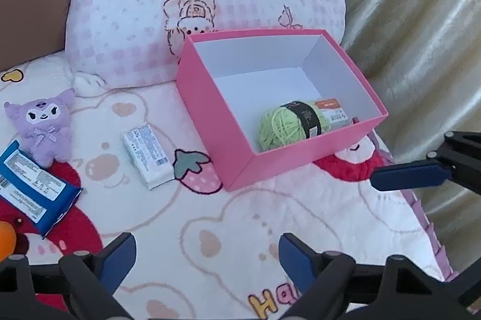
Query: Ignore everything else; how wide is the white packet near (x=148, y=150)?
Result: About 4.4 cm.
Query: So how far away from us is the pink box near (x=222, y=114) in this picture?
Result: About 36.3 cm.
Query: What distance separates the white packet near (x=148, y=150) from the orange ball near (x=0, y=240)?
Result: About 22.7 cm.
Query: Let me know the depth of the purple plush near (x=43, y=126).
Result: About 35.7 cm.
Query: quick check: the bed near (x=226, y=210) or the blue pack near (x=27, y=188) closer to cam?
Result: The blue pack.
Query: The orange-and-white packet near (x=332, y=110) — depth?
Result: About 50.1 cm.
